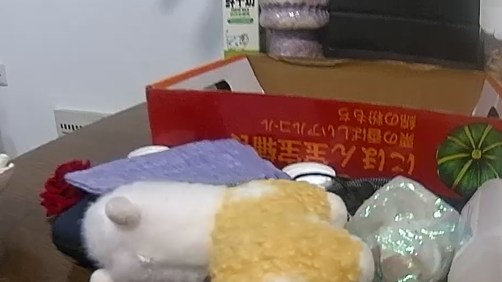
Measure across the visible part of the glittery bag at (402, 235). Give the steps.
Real span ≈ 5.4 cm
Edges: (367, 198), (442, 278)
Apparent span = √((442 − 367)² + (278 − 198)²) = 110 px
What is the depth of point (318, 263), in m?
0.120
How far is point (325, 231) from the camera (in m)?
0.131
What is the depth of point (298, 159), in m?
0.350
